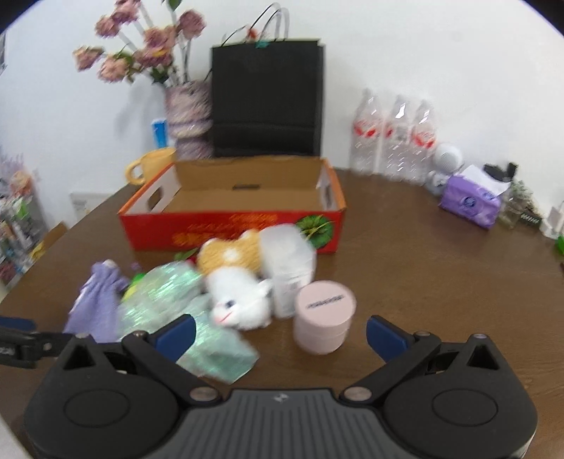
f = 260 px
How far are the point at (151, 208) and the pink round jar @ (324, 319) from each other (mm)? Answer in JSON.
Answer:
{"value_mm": 375}
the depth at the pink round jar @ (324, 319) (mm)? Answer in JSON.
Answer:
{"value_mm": 226}
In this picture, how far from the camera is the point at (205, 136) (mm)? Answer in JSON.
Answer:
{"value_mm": 631}
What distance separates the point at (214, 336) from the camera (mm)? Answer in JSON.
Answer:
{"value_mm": 221}
